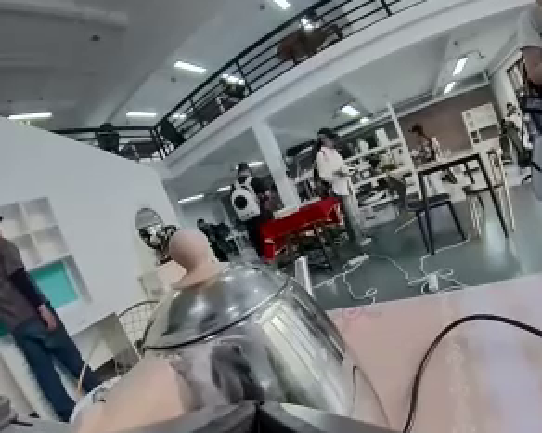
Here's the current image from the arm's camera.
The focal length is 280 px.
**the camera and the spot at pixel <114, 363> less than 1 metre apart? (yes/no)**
no

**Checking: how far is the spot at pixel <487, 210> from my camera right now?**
roughly 2.74 metres

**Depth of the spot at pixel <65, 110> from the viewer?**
roughly 5.07 metres

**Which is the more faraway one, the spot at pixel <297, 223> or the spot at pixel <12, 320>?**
the spot at pixel <297, 223>

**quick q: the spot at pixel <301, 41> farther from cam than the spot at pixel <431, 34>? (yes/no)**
yes

